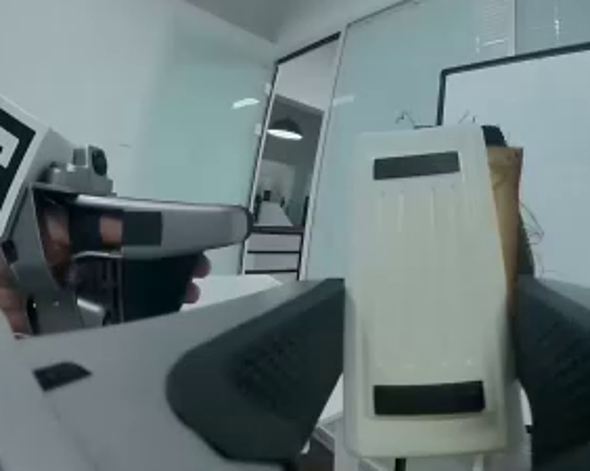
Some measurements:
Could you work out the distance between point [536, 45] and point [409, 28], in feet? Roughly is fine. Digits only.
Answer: 2
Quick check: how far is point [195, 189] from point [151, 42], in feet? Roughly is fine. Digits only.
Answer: 3
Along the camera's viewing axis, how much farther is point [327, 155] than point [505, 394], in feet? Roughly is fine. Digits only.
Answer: 5
